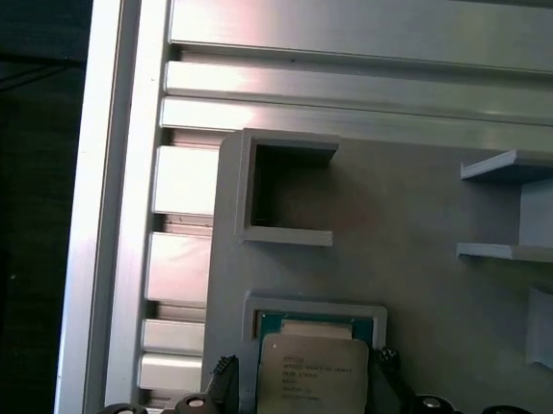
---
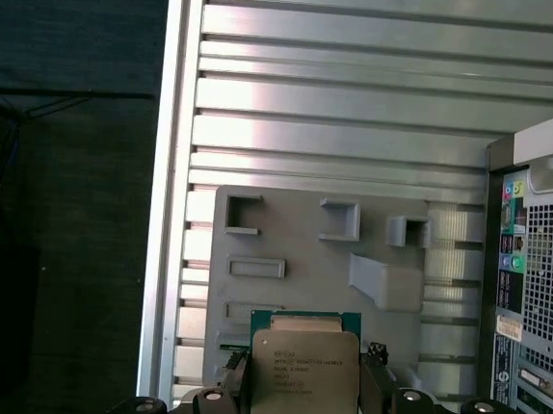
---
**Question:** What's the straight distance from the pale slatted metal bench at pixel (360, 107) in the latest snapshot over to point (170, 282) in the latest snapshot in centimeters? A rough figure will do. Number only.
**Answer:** 27

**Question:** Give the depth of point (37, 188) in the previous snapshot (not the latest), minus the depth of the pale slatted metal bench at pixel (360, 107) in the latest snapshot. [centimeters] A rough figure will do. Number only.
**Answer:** 63

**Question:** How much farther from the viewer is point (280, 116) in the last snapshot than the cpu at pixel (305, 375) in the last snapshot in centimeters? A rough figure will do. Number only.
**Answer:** 25

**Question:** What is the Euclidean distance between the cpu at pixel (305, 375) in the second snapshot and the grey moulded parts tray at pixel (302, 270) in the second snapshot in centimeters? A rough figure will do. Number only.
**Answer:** 24

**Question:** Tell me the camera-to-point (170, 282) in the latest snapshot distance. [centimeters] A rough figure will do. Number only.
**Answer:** 39

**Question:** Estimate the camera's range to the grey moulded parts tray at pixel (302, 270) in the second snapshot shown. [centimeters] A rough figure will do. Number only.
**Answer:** 39

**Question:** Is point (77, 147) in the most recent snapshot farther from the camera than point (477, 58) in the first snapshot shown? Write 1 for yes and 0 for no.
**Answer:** 1

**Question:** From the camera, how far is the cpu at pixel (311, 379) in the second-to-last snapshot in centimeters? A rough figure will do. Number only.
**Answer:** 15

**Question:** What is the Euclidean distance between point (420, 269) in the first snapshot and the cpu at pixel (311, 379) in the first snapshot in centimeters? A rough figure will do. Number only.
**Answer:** 7

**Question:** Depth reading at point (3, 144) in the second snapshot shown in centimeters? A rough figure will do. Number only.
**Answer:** 116

